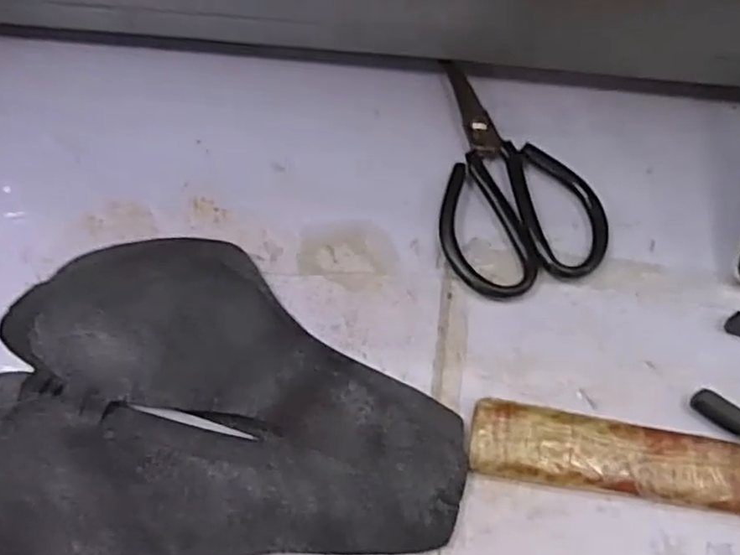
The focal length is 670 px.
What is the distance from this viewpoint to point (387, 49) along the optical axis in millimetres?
447

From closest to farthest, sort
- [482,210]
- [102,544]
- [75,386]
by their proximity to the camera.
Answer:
1. [102,544]
2. [75,386]
3. [482,210]

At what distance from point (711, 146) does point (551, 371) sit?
0.191 m

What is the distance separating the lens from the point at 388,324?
1.295 ft

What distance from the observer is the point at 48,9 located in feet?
1.472

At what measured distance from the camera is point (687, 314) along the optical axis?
1.285ft

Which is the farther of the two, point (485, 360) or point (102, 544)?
point (485, 360)

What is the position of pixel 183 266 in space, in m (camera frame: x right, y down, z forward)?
(-0.111, -0.005, 0.406)

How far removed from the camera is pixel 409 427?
358 millimetres

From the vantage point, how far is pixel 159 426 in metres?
0.366

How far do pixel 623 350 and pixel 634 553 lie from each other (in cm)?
11.4

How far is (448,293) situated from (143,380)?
18.2cm

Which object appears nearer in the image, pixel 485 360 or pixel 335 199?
pixel 485 360

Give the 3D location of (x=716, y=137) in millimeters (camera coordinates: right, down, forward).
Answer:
(225, -89, 442)

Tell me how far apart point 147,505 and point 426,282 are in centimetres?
20.1

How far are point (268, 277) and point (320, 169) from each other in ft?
0.285

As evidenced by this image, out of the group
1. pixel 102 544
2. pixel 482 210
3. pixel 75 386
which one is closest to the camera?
pixel 102 544

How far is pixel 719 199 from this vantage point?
42.4cm

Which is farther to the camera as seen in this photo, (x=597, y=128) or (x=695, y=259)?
(x=597, y=128)

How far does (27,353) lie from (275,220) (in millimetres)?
166

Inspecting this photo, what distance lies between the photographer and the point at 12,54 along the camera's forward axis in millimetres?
478

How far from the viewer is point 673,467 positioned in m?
0.336

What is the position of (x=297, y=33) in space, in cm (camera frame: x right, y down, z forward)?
(-4.6, -15.5, 45.3)
